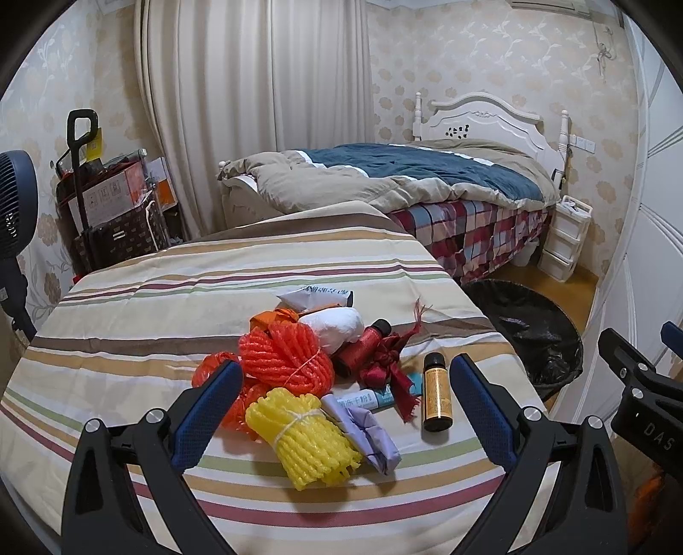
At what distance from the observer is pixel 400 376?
0.656ft

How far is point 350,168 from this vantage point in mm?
792

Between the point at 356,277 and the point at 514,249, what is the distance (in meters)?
1.254

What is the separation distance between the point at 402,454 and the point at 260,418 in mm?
107

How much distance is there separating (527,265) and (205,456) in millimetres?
2068

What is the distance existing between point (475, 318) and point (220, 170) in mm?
1818

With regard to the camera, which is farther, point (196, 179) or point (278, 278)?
point (196, 179)

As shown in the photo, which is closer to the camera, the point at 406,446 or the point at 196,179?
the point at 406,446

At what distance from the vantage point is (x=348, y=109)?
2.072m

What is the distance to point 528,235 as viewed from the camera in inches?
49.81

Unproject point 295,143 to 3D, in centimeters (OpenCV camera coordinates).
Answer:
(-40.3, -122.1, 195.9)

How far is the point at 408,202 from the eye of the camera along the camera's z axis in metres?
0.632

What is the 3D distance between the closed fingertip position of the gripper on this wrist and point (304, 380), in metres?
0.072

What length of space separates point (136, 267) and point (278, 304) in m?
0.356

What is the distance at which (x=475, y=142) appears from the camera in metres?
1.705

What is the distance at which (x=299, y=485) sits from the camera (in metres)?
0.120

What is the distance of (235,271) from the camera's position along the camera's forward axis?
38.4 cm

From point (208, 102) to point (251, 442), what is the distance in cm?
210.5

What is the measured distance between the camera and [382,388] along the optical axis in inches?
8.03

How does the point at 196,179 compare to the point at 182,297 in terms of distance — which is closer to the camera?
the point at 182,297

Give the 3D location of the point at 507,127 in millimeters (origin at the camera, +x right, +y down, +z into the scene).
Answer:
(1360, -1320, 1544)

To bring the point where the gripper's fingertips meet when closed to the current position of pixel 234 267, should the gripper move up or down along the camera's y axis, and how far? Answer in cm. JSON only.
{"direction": "up", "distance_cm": 6.6}

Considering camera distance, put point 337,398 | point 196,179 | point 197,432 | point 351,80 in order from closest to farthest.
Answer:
point 197,432 < point 337,398 < point 196,179 < point 351,80

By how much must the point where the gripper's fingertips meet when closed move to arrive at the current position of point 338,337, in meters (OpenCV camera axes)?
(-0.003, 0.007, 0.083)

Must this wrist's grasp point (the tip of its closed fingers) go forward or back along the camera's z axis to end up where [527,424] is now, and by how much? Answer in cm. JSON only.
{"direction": "back", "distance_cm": 7.4}

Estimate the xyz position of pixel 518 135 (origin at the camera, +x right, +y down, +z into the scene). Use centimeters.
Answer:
(141.9, -122.7, 149.9)

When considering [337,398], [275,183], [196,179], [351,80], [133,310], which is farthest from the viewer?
[351,80]
